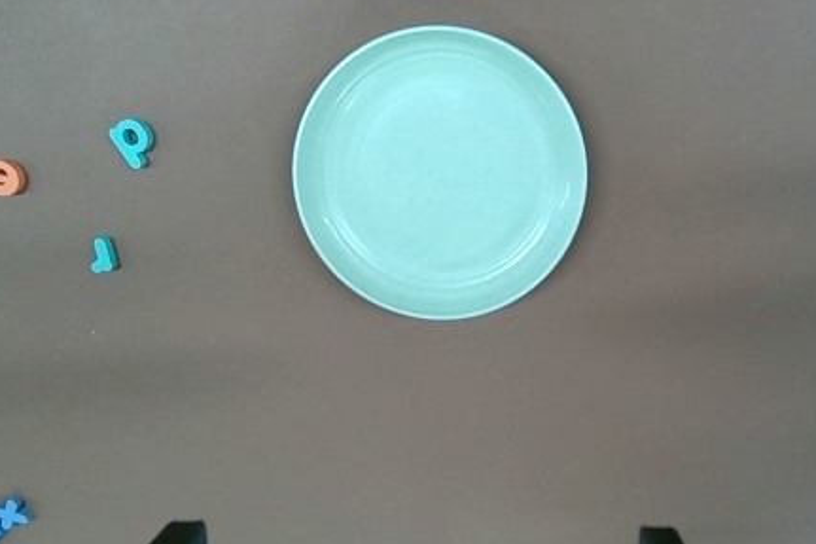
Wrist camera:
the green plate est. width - 20.0 cm.
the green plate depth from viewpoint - 51.3 cm.
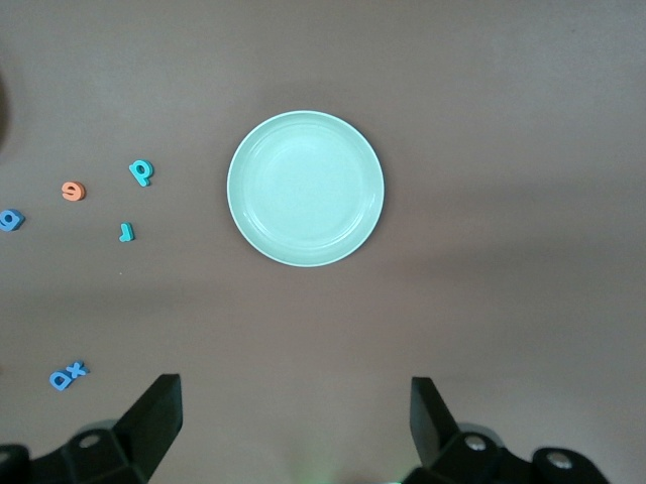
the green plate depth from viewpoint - 51.3 cm.
